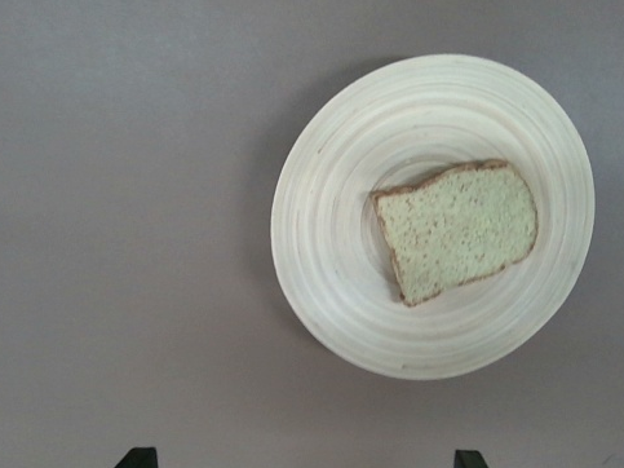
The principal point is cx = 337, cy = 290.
Where in 3D space is the bread, relative to the camera? Use the camera axes x right, y down, z forward and give the answer in cm. Answer: (11.1, -6.0, 47.4)
